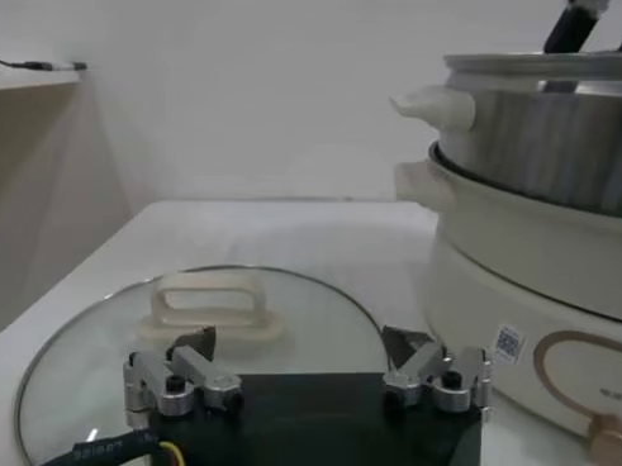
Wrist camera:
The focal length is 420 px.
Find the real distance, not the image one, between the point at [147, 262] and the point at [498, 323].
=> 0.374 m
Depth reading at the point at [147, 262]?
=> 0.478 m
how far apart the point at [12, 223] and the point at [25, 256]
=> 0.066 m
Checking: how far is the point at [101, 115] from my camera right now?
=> 0.634 m
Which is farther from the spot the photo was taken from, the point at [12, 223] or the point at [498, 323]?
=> the point at [12, 223]
